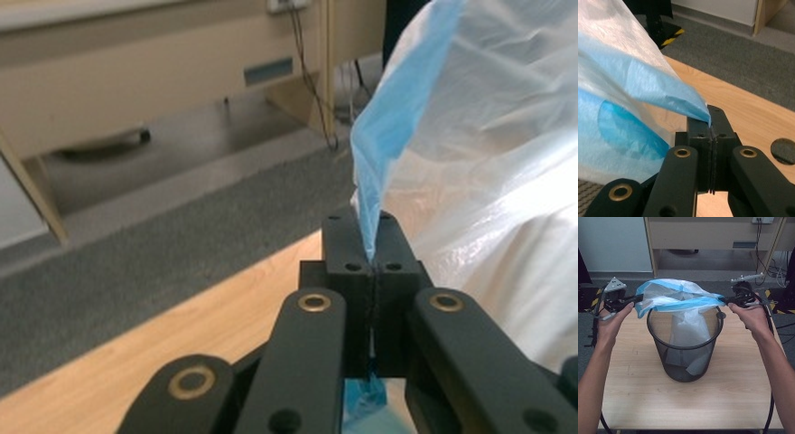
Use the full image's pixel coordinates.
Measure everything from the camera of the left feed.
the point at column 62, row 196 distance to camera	160.5 centimetres
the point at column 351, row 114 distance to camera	196.9 centimetres
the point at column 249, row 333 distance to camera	39.1 centimetres
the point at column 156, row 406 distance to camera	5.3 centimetres
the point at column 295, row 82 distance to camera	187.1 centimetres
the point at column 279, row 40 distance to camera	144.7 centimetres
